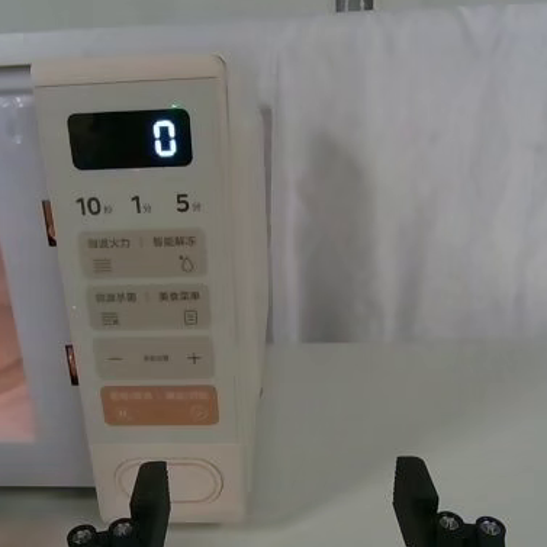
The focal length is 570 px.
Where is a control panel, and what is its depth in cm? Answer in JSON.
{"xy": [155, 285], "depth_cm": 26.7}
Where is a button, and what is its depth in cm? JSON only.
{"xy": [180, 483], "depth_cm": 30.6}
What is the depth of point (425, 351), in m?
0.527
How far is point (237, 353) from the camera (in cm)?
28.2
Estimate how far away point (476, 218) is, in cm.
59.2
